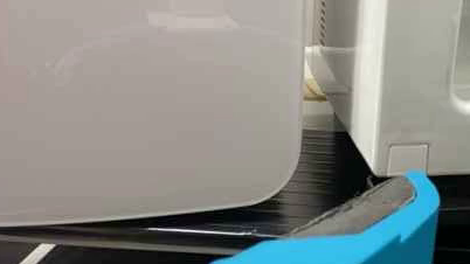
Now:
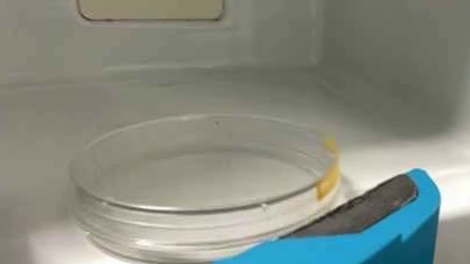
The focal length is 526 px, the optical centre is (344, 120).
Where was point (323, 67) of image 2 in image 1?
out of view
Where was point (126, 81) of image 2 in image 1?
[459, 24]
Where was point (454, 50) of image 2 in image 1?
out of view
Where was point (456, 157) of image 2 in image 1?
out of view
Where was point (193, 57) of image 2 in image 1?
out of view
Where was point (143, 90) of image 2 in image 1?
out of view
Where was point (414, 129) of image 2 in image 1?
out of view
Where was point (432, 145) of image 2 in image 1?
out of view
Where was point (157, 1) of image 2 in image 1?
out of view
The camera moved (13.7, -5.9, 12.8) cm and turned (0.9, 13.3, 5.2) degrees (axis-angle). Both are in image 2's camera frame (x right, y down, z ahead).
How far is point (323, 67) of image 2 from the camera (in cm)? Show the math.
In image 1: out of view, so can't triangulate
Depth by eye: about 43.3 cm
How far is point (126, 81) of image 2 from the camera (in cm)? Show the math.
In image 1: (459, 24)
Lens distortion: small
Without the rotation = (459, 24) rotated by (-0.9, -13.3, -5.2) degrees = (327, 30)
Parallax in x = 327 - 126 = 201 px
Pixels from centre = 327 - 344 = -17 px
Depth = (focal length * move right - pixels from centre * move ahead) / parallax = (526 * 13.7 - (-17) * 12.8) / 201 = (7206.2 - (-217.6)) / 201 = 7423.8 / 201 = 36.9 cm
